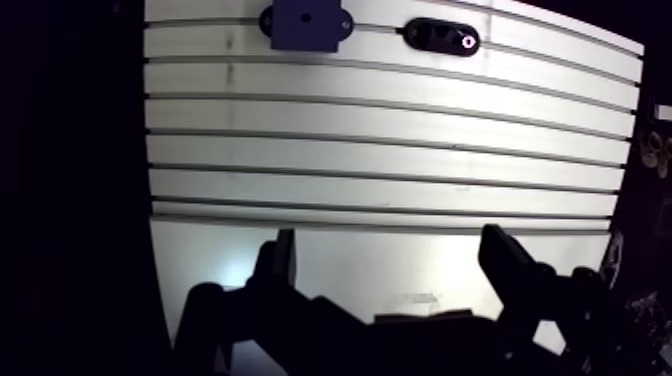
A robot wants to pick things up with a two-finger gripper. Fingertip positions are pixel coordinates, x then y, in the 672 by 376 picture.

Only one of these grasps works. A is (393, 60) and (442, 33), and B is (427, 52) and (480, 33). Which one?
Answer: B

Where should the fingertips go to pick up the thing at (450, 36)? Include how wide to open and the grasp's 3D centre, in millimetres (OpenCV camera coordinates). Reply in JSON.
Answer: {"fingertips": [[455, 61], [456, 17]], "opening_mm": 59, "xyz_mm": [173, -196, 445]}

